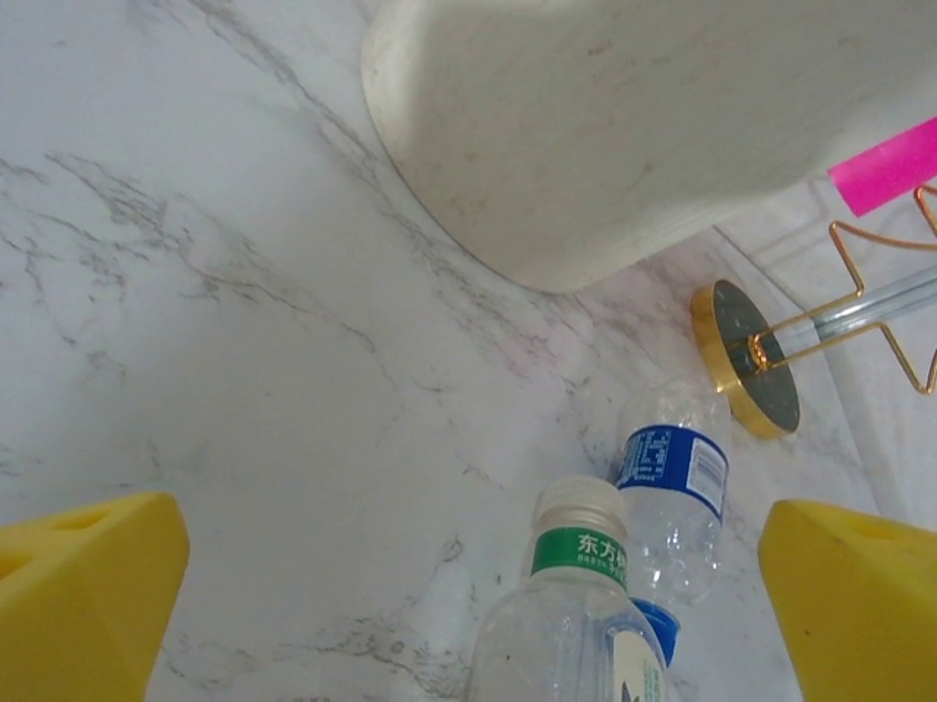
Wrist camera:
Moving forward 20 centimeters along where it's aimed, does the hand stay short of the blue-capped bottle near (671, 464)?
No
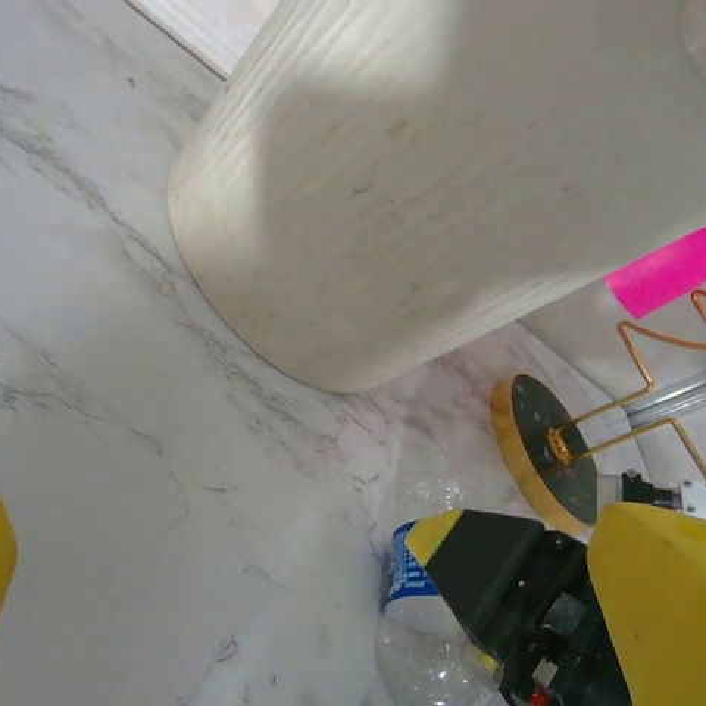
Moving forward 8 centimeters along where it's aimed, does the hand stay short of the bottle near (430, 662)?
Yes
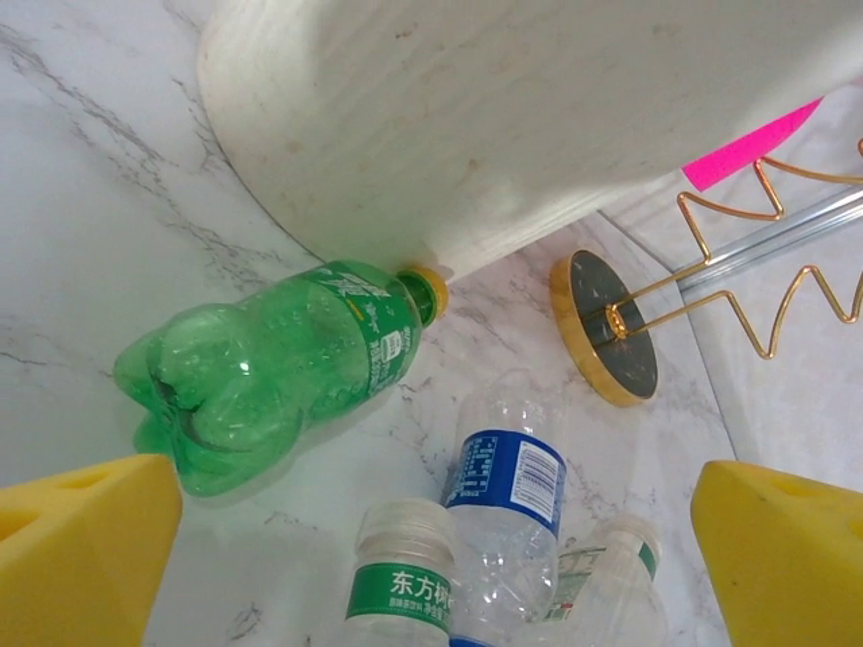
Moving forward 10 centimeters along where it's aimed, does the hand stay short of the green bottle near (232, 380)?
No
